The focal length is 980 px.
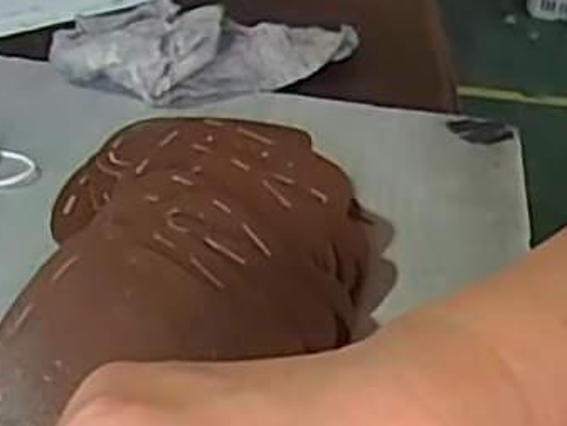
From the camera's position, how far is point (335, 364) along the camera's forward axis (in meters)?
0.211

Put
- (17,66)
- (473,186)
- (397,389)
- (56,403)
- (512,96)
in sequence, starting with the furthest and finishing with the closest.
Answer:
1. (512,96)
2. (17,66)
3. (473,186)
4. (56,403)
5. (397,389)

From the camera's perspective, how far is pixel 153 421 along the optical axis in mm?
183

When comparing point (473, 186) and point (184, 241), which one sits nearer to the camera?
point (184, 241)

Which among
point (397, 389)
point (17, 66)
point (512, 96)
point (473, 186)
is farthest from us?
point (512, 96)

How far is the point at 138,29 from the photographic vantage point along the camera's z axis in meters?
0.489

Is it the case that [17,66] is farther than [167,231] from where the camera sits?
Yes

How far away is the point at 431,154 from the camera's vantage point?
463 mm

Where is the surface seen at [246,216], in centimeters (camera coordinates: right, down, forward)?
(-1.3, 0.1, 35.1)

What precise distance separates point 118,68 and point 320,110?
103 millimetres

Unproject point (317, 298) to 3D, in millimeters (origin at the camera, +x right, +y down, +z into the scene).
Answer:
(11, 29, 331)

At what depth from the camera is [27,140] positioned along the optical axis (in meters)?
0.437

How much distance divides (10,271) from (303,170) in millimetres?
118

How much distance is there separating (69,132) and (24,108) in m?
0.029

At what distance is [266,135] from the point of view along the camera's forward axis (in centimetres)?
41.0

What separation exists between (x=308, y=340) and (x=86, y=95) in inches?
8.92

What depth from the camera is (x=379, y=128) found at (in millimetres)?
484

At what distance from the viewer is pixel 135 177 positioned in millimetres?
372

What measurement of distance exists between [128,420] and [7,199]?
0.239 metres

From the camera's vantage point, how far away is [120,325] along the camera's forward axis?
0.305m

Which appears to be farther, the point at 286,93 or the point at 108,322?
the point at 286,93

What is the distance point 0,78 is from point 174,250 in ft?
0.699

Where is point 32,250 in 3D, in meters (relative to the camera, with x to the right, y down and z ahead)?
(-0.094, 0.014, 0.365)
